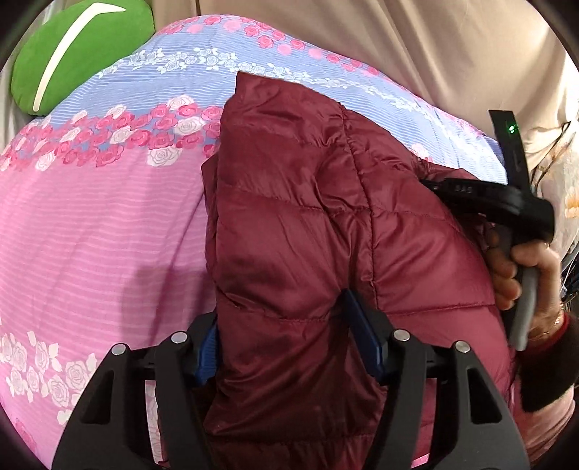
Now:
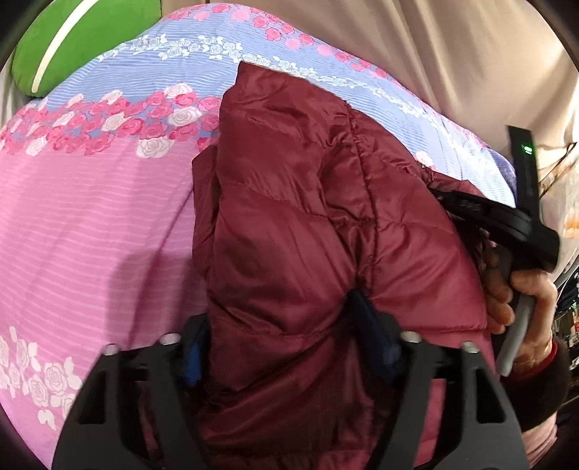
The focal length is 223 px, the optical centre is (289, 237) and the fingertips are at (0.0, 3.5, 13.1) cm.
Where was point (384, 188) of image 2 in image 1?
[376, 181]
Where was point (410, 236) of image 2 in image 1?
[404, 222]
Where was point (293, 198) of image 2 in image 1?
[285, 194]
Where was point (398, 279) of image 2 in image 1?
[397, 262]
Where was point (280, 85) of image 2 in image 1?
[276, 91]
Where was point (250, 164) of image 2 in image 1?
[244, 167]
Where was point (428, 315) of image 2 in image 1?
[429, 295]
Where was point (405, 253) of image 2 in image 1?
[400, 237]
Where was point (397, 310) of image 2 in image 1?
[398, 291]
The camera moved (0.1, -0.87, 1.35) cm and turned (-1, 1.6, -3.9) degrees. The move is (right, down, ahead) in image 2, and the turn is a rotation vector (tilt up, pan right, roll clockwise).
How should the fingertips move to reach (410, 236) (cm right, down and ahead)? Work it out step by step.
In image 1: (404, 222)
Lens distortion: too large to triangulate
Depth by eye ≈ 13.3 cm
Right of the camera ≈ 8.1 cm
Down from the camera ≈ 0.0 cm
From the fingertips = (right, down, depth) - fingertips = (8.1, 0.0, 13.3) - (0.0, 3.5, 13.1) = (8.1, -3.5, 0.2) cm
Would closing now pinch that exact spot? no
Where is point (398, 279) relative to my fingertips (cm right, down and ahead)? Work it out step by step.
In image 1: (397, 262)
Lens distortion: too large to triangulate
Depth by eye ≈ 12.2 cm
Right of the camera ≈ 6.6 cm
Down from the camera ≈ 2.6 cm
From the fingertips = (right, down, depth) - fingertips = (6.6, 2.6, 12.2) - (0.0, 3.5, 13.1) = (6.6, -0.9, -0.9) cm
Would closing now pinch that exact spot? no
